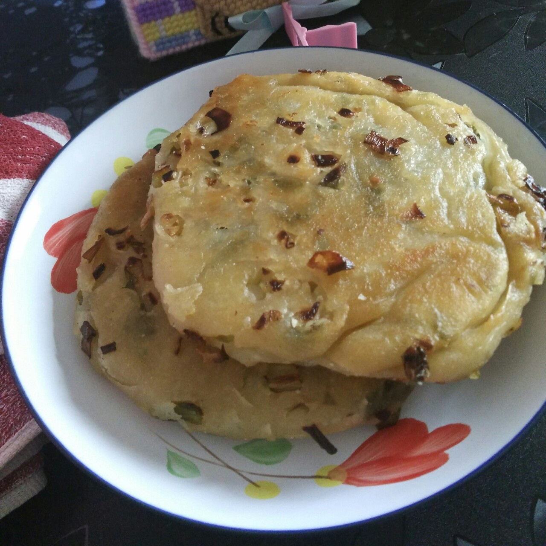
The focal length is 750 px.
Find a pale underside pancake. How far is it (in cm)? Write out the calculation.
Location: (187, 358)
Edges: (80, 265), (331, 432)
Apparent size = √((331 - 80)² + (432 - 265)²) = 301 px
Physical size ≈ 11.5 cm
Distance from the camera = focal length · physical size / apparent size = 750 · 11.5 / 301 = 28.7 cm
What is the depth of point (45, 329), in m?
0.31
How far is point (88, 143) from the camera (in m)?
0.35
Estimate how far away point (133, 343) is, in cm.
29.3
